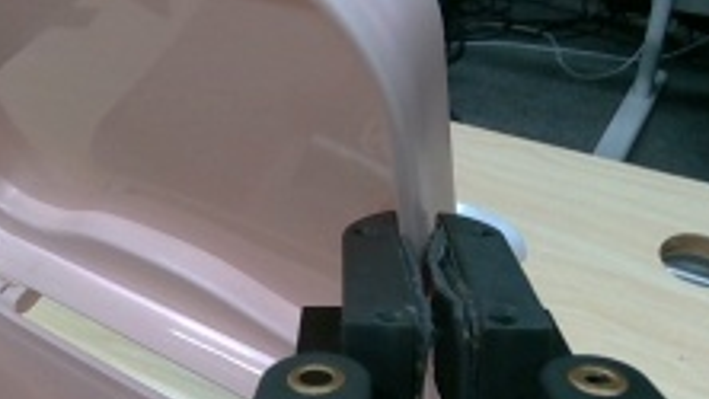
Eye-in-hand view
(1) I'm checking: the surface at 151,39 further than 7 cm from the camera? Reply YES or NO.
Solution: YES.
(2) The surface at 285,138 vs the surface at 493,36, which is nearer the lens?
Solution: surface at 285,138
(3) Need to know if the surface at 177,135 is further from the camera than the surface at 611,11. Reply YES or NO.
Solution: NO.
(4) What depth does the camera see the surface at 135,269 at in centimetres? Number only.
Solution: 23.2
(5) How far does the surface at 71,371 lie from the point of view of this shot in centimetres? Number only.
Solution: 24.4
